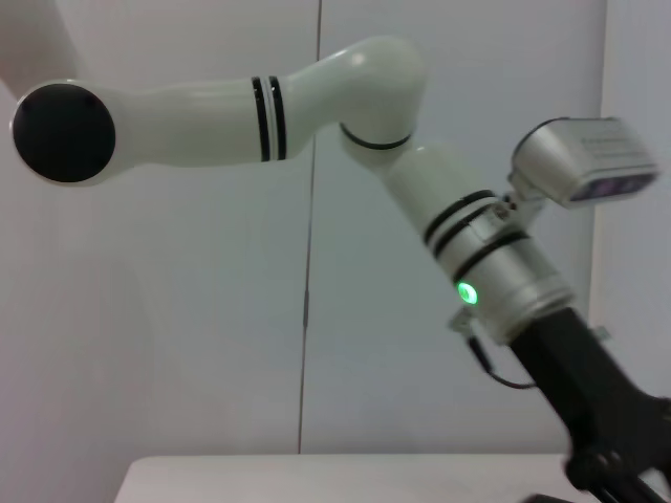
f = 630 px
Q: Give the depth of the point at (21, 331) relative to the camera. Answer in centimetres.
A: roughly 64.9cm
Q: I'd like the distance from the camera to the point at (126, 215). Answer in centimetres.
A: roughly 66.2cm
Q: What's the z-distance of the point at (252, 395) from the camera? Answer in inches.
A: roughly 27.4in
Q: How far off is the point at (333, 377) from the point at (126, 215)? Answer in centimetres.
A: roughly 28.4cm
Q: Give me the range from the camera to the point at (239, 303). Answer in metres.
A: roughly 0.688m
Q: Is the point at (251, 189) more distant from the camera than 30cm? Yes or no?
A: yes
